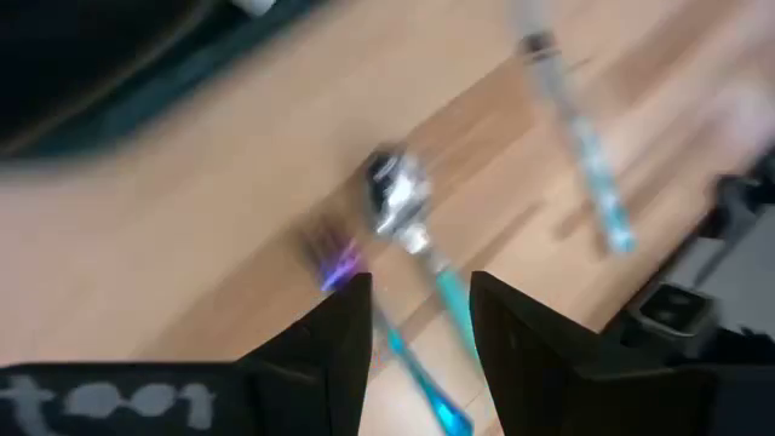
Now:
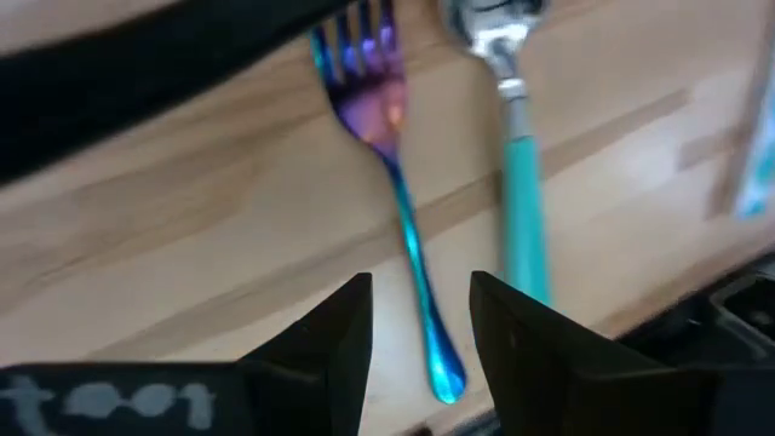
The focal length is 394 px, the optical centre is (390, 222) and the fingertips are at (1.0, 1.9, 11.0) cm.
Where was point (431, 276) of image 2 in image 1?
[422, 363]
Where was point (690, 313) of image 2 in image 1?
[621, 325]
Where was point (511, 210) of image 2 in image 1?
[452, 312]
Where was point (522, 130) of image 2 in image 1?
[439, 266]
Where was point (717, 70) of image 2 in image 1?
[552, 182]
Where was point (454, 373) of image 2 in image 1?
[462, 427]
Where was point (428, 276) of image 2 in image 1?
[419, 363]
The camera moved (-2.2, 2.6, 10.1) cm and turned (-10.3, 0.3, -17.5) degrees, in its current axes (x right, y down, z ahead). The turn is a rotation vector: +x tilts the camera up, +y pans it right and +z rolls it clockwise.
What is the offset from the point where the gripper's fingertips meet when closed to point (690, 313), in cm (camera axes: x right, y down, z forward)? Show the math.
Match in image 1: (621, 325)
Lens distortion: small
With the camera's turn undone = (621, 325) rotated by (10.3, -0.3, 17.5) degrees = (579, 313)
Shift in x = 579 - 690 = -111 px
Pixels from centre = 579 - 390 = 189 px
Depth = (focal length * move right - pixels from centre * move ahead) / shift = (394 * (-2.2) - 189 * 10.1) / (-111) = (-866.8 - 1908.9) / (-111) = -2775.7 / (-111) = 25.0 cm
Right of the camera: about 19.4 cm
Down from the camera: about 5.8 cm
Offset = (right, down, depth) - fingertips = (19.4, 5.8, 25.0) - (1.0, 1.9, 11.0) = (18.4, 3.9, 14.0) cm
Would closing now pinch that exact spot? no
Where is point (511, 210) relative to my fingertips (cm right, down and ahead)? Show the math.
Match in image 1: (452, 312)
Lens distortion: small
With the camera's turn undone = (452, 312) rotated by (10.3, -0.3, 17.5) degrees = (430, 254)
Shift in x = 430 - 511 = -81 px
Pixels from centre = 430 - 390 = 40 px
Depth = (focal length * move right - pixels from centre * move ahead) / shift = (394 * (-2.2) - 40 * 10.1) / (-81) = (-866.8 - 404) / (-81) = -1270.8 / (-81) = 15.7 cm
Right of the camera = (x - centre x) * depth / focal length = (511 - 390) * 15.7 / 394 = 4.8 cm
Down from the camera = (y - centre y) * depth / focal length = (210 - 222) * 15.7 / 394 = -0.5 cm
Offset = (right, down, depth) - fingertips = (4.8, -0.5, 15.7) - (1.0, 1.9, 11.0) = (3.8, -2.4, 4.7) cm
Would closing now pinch that exact spot? no
